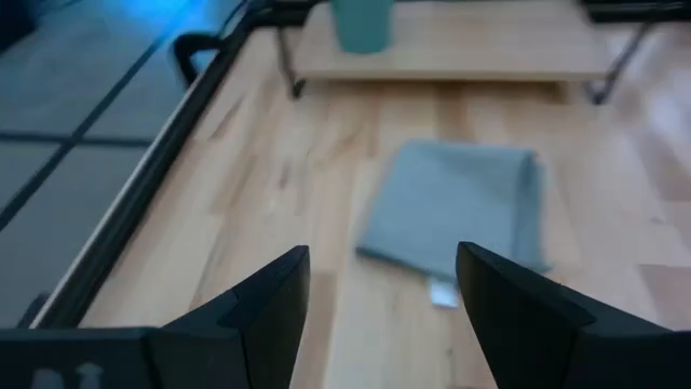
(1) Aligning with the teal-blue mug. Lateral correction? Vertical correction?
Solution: 0.1 in left, 3.7 in up
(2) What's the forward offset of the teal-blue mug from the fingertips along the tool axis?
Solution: approx. 15.5 in
